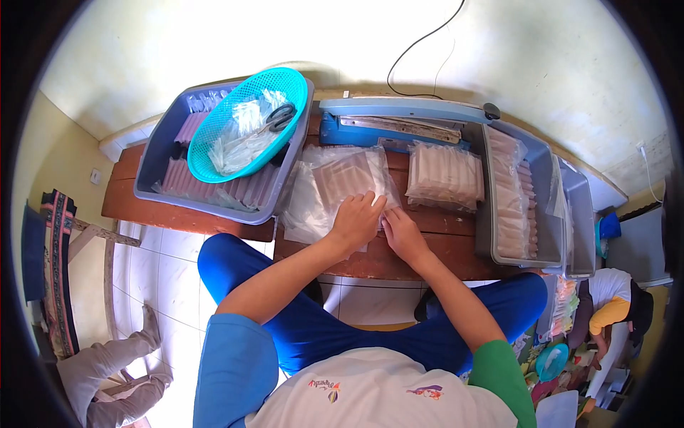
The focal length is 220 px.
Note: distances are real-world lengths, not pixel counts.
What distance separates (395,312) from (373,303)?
9.3 cm

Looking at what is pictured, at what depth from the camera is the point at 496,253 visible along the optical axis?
37.9cm

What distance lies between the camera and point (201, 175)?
1.223 feet

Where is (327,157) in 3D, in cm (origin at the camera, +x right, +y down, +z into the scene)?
(-4.5, -16.4, 54.0)

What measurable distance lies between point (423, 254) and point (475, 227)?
21.6cm

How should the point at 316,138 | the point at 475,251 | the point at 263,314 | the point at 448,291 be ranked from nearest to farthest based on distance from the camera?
the point at 263,314, the point at 448,291, the point at 475,251, the point at 316,138

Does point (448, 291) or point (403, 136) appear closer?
point (448, 291)

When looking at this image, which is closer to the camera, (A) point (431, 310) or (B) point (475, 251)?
(B) point (475, 251)

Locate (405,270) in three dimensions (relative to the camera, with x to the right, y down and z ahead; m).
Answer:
(0.146, 0.116, 0.502)

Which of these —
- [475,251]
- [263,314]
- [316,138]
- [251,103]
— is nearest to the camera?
[263,314]

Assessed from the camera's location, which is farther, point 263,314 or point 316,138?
point 316,138

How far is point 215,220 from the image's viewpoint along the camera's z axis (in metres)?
0.510

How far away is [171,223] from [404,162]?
0.709m

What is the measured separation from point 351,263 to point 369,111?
0.354 metres

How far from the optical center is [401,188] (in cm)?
54.0

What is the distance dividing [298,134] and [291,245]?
9.88 inches

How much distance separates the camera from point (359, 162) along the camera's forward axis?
0.522 metres

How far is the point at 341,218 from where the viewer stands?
40.9 centimetres

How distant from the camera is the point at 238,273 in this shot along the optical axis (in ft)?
1.174

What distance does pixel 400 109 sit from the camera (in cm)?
41.6

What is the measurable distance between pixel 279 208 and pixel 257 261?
0.558 feet

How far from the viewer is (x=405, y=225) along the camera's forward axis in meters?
0.432

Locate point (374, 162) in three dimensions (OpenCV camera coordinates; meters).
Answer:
(0.075, -0.150, 0.532)
